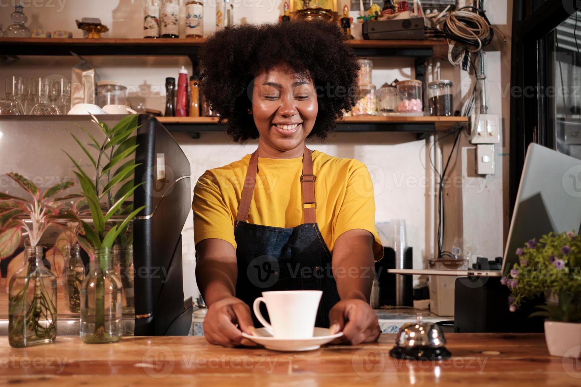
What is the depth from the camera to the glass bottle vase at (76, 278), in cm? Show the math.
Edge pixels: (74, 244), (74, 313)
Real size across the view ≈ 14.8 cm
Size in pixels = 313 - 244 = 69 px
Focal length ≈ 540 px
Distance from the camera = focal length * real size / size in pixels = 540 * 14.8 / 69 = 115.8 cm
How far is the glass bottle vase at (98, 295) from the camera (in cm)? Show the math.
Edge pixels: (101, 248), (101, 343)
Real size across the view ≈ 15.9 cm
Size in pixels = 343 - 248 = 95 px
Distance from the camera = focal length * real size / size in pixels = 540 * 15.9 / 95 = 90.4 cm
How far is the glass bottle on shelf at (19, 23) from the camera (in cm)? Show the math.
Edge pixels: (17, 4), (17, 37)
Real size across the view ≈ 16.7 cm
Size in pixels = 37 - 4 = 33 px
Distance from the camera = focal length * real size / size in pixels = 540 * 16.7 / 33 = 273.3 cm
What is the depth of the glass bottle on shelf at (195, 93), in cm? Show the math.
Edge pixels: (194, 76), (194, 116)
Real size across the view ≈ 20.1 cm
Size in pixels = 116 - 76 = 40 px
Distance from the camera = focal length * real size / size in pixels = 540 * 20.1 / 40 = 271.4 cm
